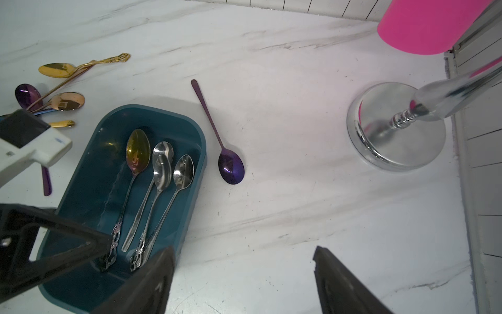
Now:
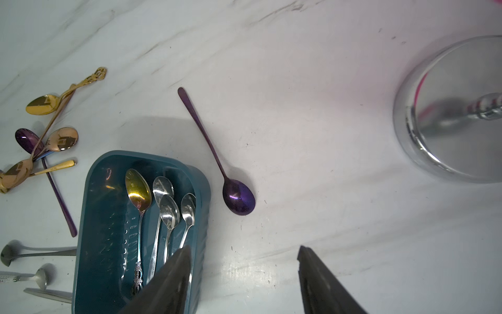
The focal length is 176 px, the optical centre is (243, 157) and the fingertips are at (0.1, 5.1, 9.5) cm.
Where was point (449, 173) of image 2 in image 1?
[383, 162]
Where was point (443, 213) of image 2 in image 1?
[383, 192]
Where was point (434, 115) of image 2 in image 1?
[373, 130]
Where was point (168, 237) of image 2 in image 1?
[156, 198]
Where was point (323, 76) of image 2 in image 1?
[301, 91]
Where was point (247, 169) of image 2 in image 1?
[240, 147]
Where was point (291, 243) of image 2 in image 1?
[271, 211]
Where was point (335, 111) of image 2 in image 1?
[309, 114]
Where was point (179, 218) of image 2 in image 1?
[170, 180]
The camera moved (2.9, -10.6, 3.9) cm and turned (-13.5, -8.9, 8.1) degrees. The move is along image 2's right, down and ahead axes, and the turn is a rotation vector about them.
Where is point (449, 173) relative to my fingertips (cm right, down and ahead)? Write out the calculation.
Match in image 1: (383, 162)
Lens distortion: small
Without the rotation = (383, 162) rotated by (13.5, 8.9, -8.1) degrees = (437, 91)
Parallax in y = 91 − 173 = -82 px
Pixels from centre = 91 − 157 = -66 px
Depth = (focal length × move down − pixels from centre × move ahead) ÷ parallax = (176 × (-10.6) − (-66) × 3.9) ÷ (-82) = (-1865.6 − (-257.4)) ÷ (-82) = -1608.2 ÷ (-82) = 19.6 cm
Right of the camera ≈ 23.1 cm
Down from the camera ≈ 1.7 cm
From the fingertips = (right, down, depth) − fingertips = (23.1, 1.7, 19.6) − (0.1, 5.1, 9.5) = (23.0, -3.4, 10.1) cm
Between the fingers? no
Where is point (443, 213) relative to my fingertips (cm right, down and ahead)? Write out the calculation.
Match in image 1: (383, 192)
Lens distortion: small
Without the rotation = (383, 192) rotated by (13.5, 8.9, -8.1) degrees = (434, 127)
Parallax in y = 127 − 213 = -86 px
Pixels from centre = 127 − 157 = -30 px
Depth = (focal length × move down − pixels from centre × move ahead) ÷ parallax = (176 × (-10.6) − (-30) × 3.9) ÷ (-86) = (-1865.6 − (-117)) ÷ (-86) = -1748.6 ÷ (-86) = 20.3 cm
Right of the camera ≈ 23.2 cm
Down from the camera ≈ 6.0 cm
From the fingertips = (right, down, depth) − fingertips = (23.2, 6.0, 20.3) − (0.1, 5.1, 9.5) = (23.1, 0.9, 10.8) cm
Between the fingers? no
